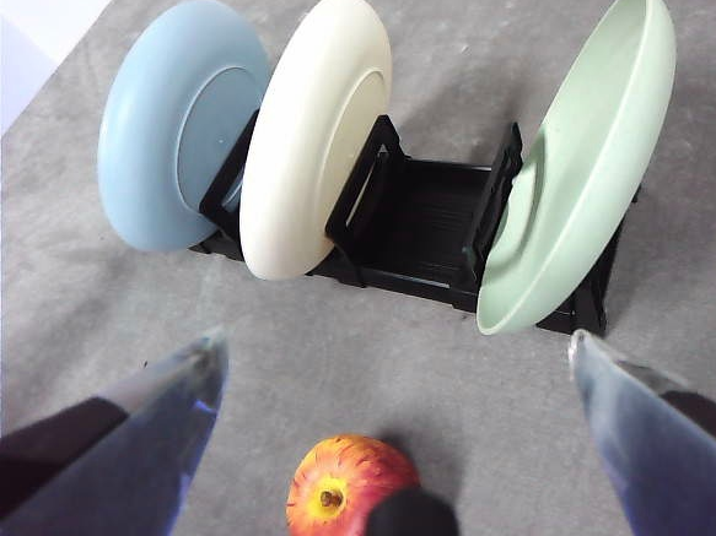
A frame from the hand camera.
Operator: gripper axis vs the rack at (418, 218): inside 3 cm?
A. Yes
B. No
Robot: B.
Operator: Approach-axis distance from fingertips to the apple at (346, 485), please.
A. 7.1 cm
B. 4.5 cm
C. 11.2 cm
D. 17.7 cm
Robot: C.
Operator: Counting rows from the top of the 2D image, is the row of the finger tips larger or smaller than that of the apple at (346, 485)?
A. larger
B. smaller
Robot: B.
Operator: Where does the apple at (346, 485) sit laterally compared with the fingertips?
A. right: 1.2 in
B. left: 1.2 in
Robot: B.
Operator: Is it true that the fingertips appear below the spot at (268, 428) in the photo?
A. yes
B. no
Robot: B.
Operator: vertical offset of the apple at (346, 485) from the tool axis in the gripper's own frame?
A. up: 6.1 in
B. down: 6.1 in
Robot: B.
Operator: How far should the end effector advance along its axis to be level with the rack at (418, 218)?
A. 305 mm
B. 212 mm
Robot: A.
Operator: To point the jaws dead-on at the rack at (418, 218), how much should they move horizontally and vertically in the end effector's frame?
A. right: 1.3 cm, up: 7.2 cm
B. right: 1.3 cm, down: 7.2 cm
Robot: B.
